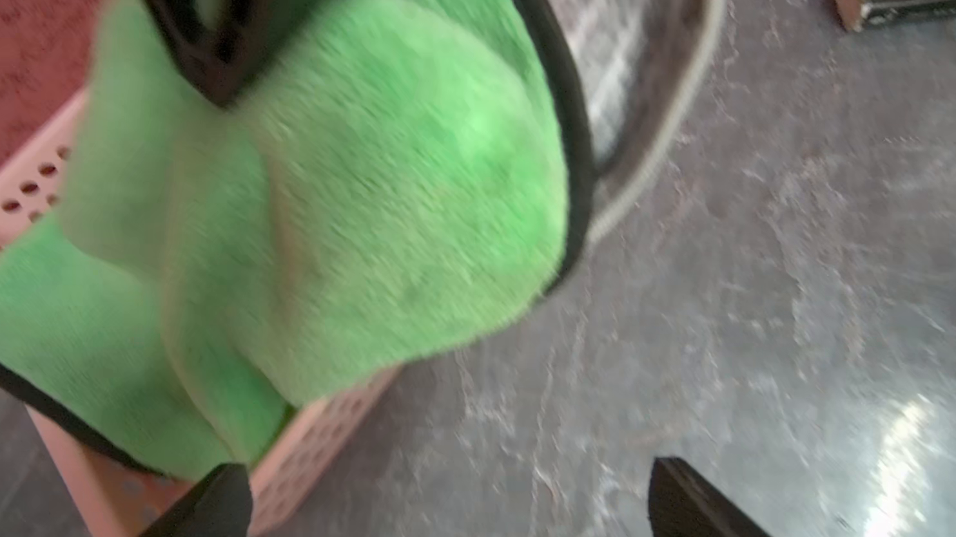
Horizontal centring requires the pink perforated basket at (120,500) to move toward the right.
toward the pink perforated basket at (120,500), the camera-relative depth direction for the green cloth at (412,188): farther
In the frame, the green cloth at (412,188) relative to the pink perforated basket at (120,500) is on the right.
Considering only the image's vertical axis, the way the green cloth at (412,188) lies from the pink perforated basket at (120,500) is up.
